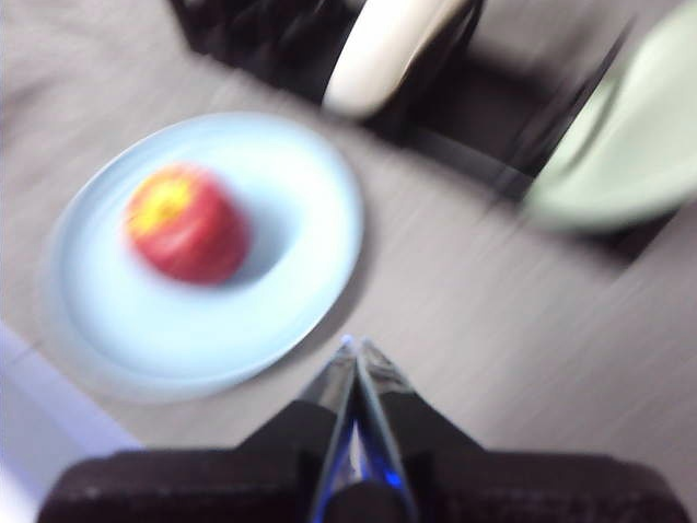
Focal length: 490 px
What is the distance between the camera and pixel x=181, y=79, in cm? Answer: Pixel x=181, y=79 sits about 42.9 cm away.
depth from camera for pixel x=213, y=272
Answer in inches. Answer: The camera is 11.5 in from pixel x=213, y=272.
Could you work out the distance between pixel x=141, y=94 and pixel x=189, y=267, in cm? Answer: It's about 22.5 cm.
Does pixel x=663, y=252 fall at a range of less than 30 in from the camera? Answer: Yes.
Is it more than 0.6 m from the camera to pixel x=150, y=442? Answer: No.
